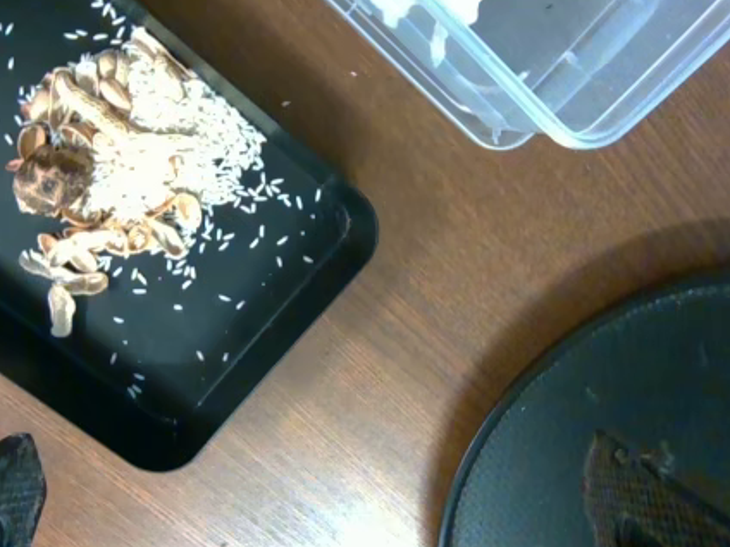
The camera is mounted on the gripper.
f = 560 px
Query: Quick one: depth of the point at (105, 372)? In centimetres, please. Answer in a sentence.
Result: Seen from the camera, the point at (105, 372) lies at a depth of 31.5 cm.
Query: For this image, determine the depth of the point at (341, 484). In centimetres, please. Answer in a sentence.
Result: In this image, the depth of the point at (341, 484) is roughly 35.6 cm.
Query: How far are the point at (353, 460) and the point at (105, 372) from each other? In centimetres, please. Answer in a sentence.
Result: A straight line from the point at (353, 460) to the point at (105, 372) would be 16.0 cm long.
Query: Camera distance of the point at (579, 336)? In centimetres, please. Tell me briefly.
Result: The point at (579, 336) sits 34.9 cm from the camera.
